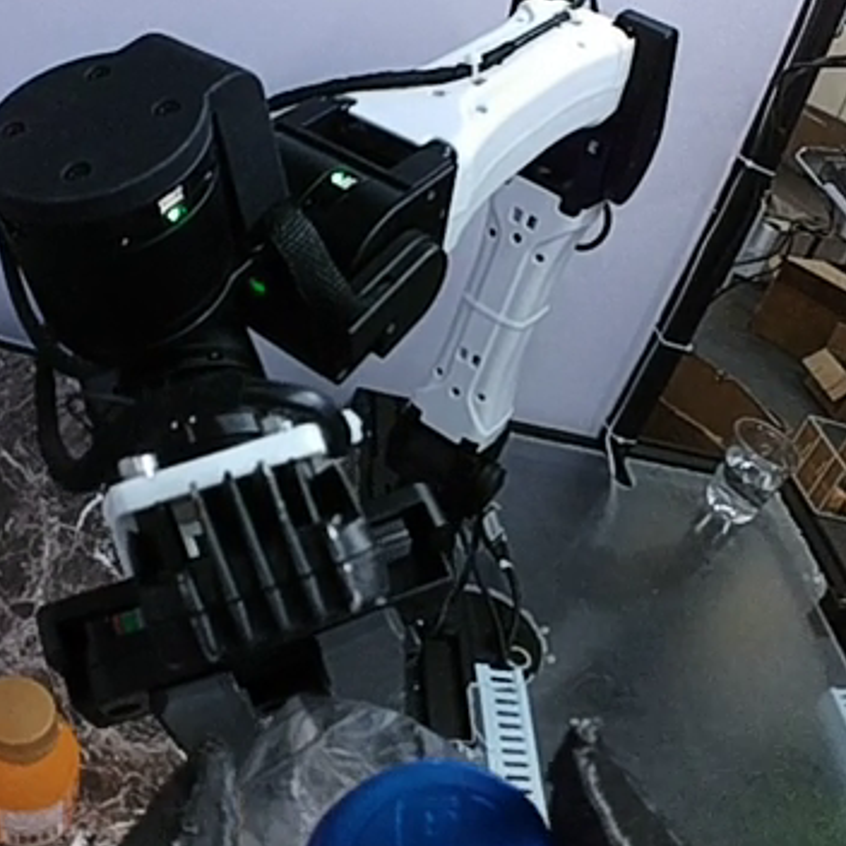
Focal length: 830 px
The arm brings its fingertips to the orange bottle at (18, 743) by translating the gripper 16.6 cm left, 21.0 cm down and 15.0 cm forward.
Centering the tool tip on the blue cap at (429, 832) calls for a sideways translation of 0.3 cm right.
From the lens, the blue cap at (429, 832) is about 7.9 cm away.
